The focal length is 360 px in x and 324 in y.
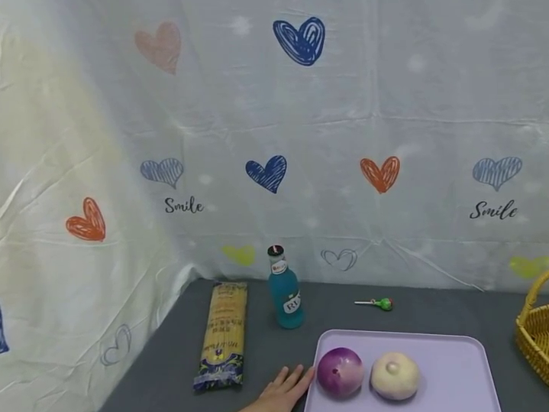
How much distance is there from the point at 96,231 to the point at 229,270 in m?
0.322

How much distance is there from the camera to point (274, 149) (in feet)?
2.187

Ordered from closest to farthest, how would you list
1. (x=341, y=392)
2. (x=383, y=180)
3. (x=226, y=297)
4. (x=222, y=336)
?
(x=341, y=392) < (x=383, y=180) < (x=222, y=336) < (x=226, y=297)

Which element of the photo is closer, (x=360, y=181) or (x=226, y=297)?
(x=360, y=181)

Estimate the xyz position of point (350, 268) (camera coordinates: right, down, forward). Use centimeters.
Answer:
(16.7, 15.5, 78.6)

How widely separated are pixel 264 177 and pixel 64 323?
39.7 centimetres

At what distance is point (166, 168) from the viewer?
2.485 ft

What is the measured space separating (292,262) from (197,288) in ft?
0.815

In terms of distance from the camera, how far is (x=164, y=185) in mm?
779

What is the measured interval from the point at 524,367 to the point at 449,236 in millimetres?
281

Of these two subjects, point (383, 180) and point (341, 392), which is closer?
point (341, 392)

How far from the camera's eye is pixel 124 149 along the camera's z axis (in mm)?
715

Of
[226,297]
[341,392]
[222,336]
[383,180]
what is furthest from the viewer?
[226,297]

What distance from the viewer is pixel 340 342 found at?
2.158 feet

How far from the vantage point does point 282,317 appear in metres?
0.711

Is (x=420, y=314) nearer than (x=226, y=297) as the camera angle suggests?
Yes

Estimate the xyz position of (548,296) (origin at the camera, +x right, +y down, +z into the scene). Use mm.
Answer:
(580, 214, 675)

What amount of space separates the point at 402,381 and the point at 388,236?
0.976 feet

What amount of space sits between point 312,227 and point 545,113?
18.40 inches

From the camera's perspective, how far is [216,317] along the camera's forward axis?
0.749m

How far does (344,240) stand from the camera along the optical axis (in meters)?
0.746

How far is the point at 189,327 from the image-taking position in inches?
30.28

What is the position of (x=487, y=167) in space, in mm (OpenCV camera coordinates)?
(365, -76, 572)
